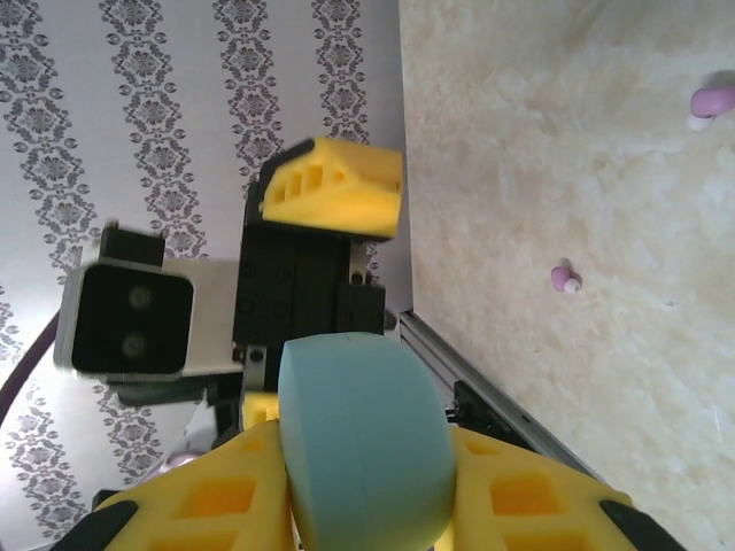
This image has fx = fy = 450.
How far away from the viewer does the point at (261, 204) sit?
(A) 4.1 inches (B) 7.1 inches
(B)
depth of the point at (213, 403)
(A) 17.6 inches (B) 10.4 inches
(B)
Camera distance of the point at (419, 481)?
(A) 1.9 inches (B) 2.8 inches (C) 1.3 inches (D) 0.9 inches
(B)
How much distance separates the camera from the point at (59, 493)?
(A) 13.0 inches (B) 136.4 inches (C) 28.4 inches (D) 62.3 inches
(C)
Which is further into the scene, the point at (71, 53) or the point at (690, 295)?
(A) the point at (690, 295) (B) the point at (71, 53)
(B)
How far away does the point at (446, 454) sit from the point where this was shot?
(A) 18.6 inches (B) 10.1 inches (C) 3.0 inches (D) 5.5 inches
(C)
